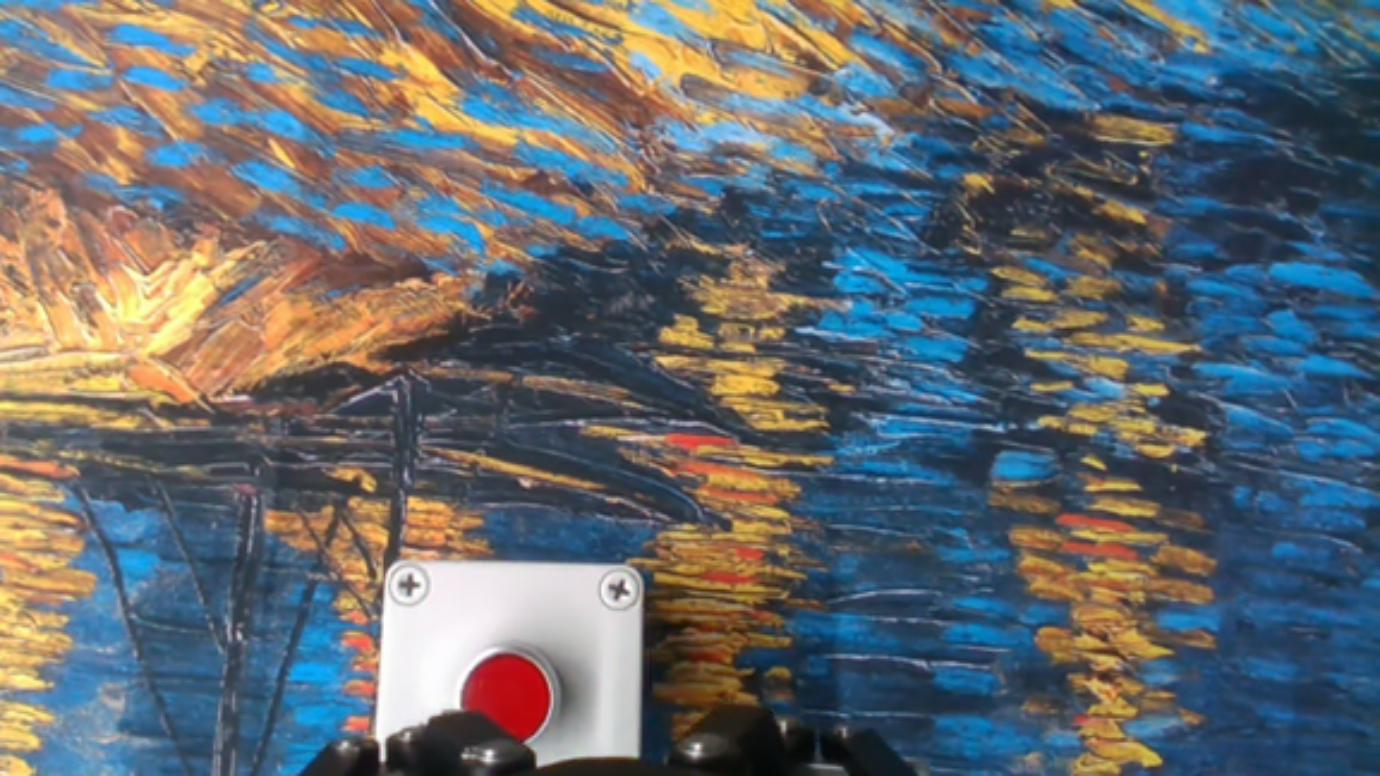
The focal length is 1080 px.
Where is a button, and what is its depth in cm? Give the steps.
Position in the image: (509, 686)
Edges: (474, 669), (550, 714)
Apparent size = √((550 - 474)² + (714 - 669)²) = 88 px
Real size ≈ 2.2 cm
Depth = focal length × real size / apparent size = 1080 × 2.2 / 88 = 27.0 cm
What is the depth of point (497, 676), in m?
0.270
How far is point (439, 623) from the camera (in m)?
0.283
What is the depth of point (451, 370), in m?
0.370
